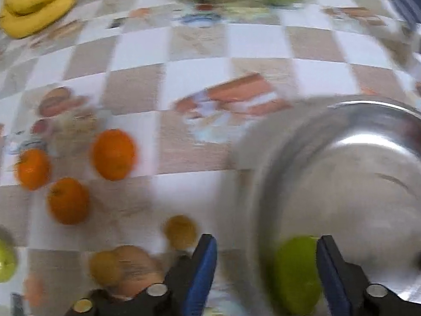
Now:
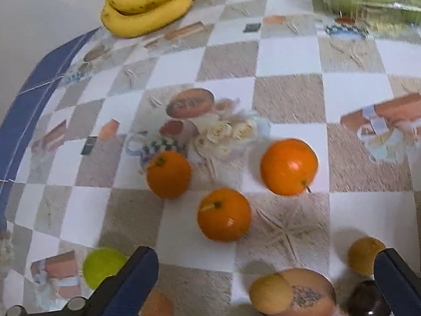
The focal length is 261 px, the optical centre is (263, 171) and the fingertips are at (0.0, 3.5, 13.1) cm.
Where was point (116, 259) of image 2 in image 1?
out of view
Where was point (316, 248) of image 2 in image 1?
[142, 227]
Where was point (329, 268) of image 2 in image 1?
[153, 245]
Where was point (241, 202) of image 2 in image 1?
[76, 189]
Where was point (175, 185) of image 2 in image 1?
[37, 179]
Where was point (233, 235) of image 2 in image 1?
[75, 218]
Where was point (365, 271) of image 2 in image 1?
[182, 247]
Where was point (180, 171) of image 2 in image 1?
[39, 165]
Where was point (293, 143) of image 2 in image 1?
[116, 133]
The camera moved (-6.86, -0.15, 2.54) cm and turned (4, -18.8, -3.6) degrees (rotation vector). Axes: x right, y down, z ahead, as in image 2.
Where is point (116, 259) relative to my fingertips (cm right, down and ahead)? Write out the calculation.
Match in image 1: out of view, so can't triangulate
Estimated depth ≈ 16.1 cm
Right of the camera ≈ -10.8 cm
Down from the camera ≈ 6.4 cm
Offset = (right, down, depth) - fingertips = (-10.8, 6.4, 16.1) - (0.0, 3.5, 13.1) = (-10.8, 2.9, 3.0) cm
Between the fingers? no
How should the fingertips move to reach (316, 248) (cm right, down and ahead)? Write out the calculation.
Match in image 1: (142, 227)
Lens distortion: too large to triangulate
Estimated depth ≈ 17.0 cm
Right of the camera ≈ 3.6 cm
Down from the camera ≈ 5.2 cm
Offset = (right, down, depth) - fingertips = (3.6, 5.2, 17.0) - (0.0, 3.5, 13.1) = (3.6, 1.7, 3.9) cm
Between the fingers? no
